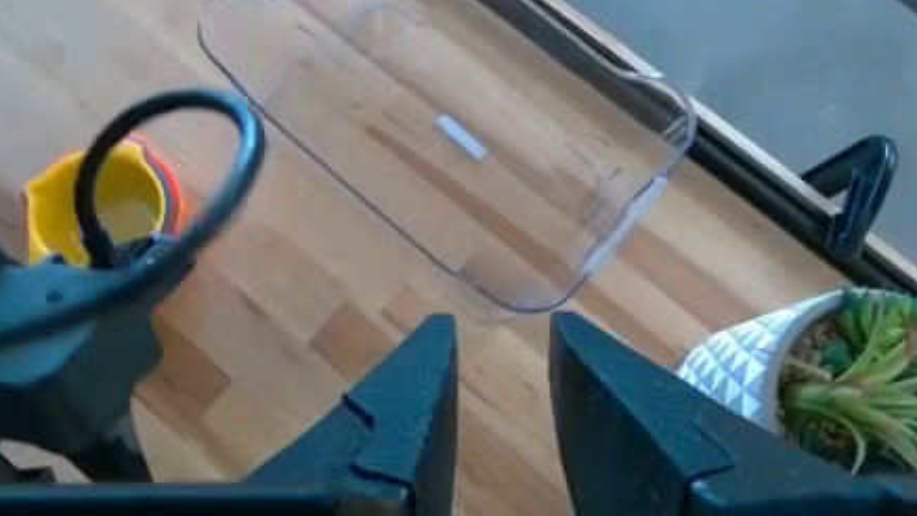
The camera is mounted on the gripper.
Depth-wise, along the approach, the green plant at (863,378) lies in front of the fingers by 0.163 meters.
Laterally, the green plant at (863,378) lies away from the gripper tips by 0.175 meters to the right.
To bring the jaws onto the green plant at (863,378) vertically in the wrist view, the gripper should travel 0.114 meters down.
